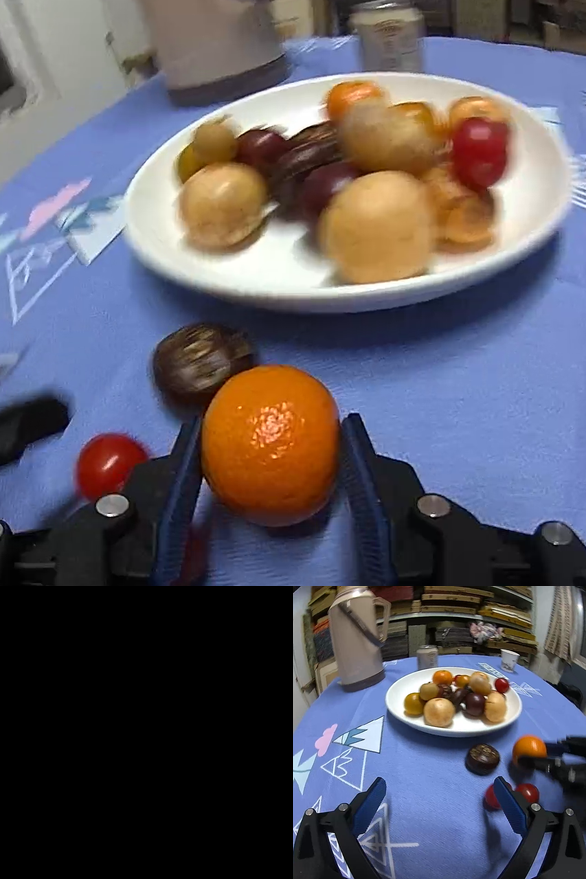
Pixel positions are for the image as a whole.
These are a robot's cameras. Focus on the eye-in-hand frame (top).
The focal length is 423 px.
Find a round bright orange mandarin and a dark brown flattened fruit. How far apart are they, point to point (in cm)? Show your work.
Round bright orange mandarin: at (269, 443), depth ≈ 9.9 cm
Dark brown flattened fruit: at (202, 365), depth ≈ 15.2 cm
Gap across the image ≈ 2.8 cm
Depth gap = 15.2 − 9.9 = 5.3 cm
Total distance = √(gap across the image² + depth gap²) = √(2.8² + 5.3²) = 6.0 cm
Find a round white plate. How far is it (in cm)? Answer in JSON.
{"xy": [546, 227], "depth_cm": 13.6}
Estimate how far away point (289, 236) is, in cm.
21.1
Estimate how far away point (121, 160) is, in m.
0.374
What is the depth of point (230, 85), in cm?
41.6
